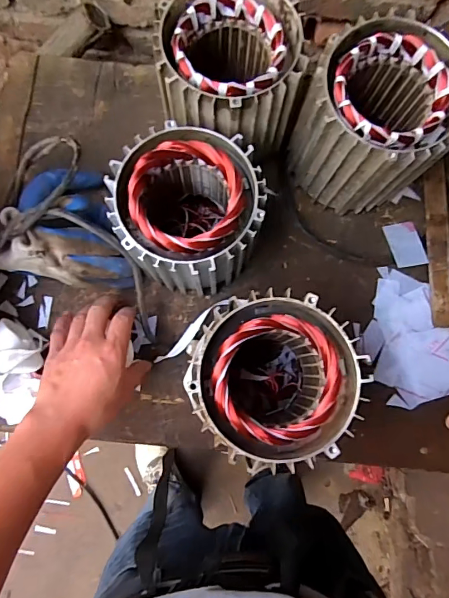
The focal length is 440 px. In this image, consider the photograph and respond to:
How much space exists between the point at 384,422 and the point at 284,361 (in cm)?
13.2

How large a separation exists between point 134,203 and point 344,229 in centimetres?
26.3

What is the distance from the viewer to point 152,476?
3.828ft

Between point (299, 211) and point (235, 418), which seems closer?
point (235, 418)

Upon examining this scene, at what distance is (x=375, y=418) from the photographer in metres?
0.497

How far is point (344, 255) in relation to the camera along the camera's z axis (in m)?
0.518

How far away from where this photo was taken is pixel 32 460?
0.339 metres

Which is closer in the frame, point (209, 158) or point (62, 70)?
point (209, 158)

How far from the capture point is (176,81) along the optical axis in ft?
1.267

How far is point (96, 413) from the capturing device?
0.388 meters

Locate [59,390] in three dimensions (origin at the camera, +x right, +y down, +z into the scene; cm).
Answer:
(-14.6, 8.1, 38.7)

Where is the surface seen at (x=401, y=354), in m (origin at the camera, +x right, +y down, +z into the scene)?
(0.205, 0.065, 0.505)

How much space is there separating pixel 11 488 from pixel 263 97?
1.241ft

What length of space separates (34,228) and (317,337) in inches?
11.64

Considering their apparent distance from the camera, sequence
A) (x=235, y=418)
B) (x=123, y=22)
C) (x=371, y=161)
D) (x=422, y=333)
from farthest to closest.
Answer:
(x=123, y=22) > (x=422, y=333) > (x=371, y=161) > (x=235, y=418)

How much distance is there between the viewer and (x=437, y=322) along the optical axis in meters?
0.498

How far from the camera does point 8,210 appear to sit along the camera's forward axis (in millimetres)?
465

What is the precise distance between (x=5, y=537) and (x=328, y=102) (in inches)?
16.88

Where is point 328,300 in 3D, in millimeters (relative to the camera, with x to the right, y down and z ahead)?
(124, 2, 518)

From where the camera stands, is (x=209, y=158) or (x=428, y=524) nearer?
(x=209, y=158)

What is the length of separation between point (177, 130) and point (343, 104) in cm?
15.1

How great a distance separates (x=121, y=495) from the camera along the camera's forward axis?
3.902 feet

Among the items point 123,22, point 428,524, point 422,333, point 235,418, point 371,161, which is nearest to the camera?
point 235,418
